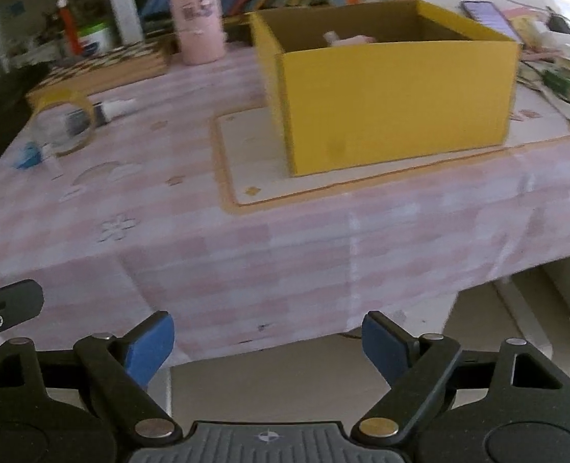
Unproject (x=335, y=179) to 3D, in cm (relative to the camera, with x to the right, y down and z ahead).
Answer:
(4.5, -4.6, 33.7)

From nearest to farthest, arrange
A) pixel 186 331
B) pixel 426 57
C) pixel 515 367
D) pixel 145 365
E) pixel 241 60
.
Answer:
pixel 515 367 → pixel 145 365 → pixel 426 57 → pixel 186 331 → pixel 241 60

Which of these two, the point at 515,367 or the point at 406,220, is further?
the point at 406,220

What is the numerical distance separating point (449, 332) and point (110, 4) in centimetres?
130.3

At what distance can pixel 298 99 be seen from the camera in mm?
292

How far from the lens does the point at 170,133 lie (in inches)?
17.23

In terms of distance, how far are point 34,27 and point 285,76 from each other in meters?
0.983

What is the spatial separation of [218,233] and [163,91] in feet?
1.187

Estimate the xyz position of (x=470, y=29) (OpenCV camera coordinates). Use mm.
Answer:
(209, -221, 344)

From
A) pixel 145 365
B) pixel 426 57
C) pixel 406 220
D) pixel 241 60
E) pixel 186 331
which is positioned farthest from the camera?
pixel 241 60

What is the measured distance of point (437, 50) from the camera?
276mm

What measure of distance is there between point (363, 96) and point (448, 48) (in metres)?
0.089

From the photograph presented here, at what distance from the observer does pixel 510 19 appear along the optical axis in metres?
0.564

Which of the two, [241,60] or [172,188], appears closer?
[172,188]

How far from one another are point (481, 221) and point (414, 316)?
39.1cm

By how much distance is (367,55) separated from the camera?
27.2 centimetres

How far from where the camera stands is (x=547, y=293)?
3.341 feet

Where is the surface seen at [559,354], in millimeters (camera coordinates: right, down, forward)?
(817, 362, 872)

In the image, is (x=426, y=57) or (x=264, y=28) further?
(x=264, y=28)

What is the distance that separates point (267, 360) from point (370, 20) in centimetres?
86.6

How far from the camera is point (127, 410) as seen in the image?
5.9 cm

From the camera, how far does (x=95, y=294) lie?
12.72 inches

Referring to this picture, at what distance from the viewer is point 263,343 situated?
424mm
